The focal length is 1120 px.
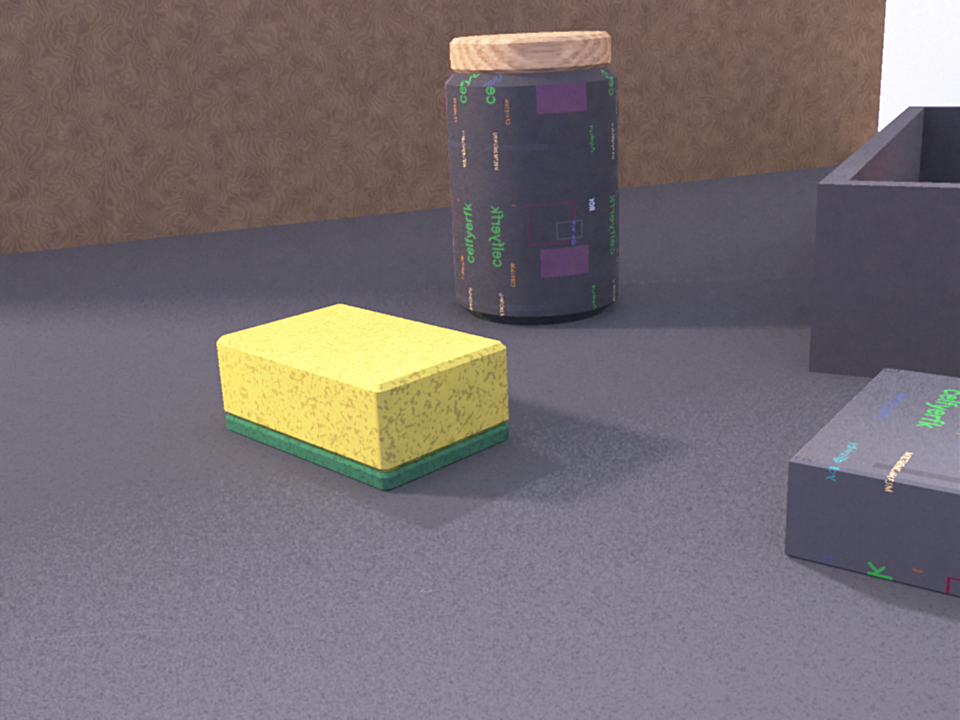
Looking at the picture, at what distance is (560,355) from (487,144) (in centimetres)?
10.2

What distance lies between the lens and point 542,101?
49.0cm

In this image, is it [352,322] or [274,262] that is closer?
[352,322]

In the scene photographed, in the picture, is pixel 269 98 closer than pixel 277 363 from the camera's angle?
No

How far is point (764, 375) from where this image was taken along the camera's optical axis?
0.45 m

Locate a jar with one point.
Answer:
[534,176]

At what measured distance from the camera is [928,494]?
27.5 cm

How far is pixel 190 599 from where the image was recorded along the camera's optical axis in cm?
29.4

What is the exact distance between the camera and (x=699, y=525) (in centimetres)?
32.2

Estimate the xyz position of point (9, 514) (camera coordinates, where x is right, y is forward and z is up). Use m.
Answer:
(-0.147, 0.350, -0.048)

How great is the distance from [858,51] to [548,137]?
21.66 inches

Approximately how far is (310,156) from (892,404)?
55.3cm

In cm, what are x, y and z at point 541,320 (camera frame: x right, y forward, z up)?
(2.9, 52.3, 1.8)

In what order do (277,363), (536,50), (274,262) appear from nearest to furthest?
(277,363) < (536,50) < (274,262)

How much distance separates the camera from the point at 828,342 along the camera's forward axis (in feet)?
1.44

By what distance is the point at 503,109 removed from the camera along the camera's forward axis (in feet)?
1.62

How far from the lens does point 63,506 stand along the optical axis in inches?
13.92

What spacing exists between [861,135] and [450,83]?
0.56 m
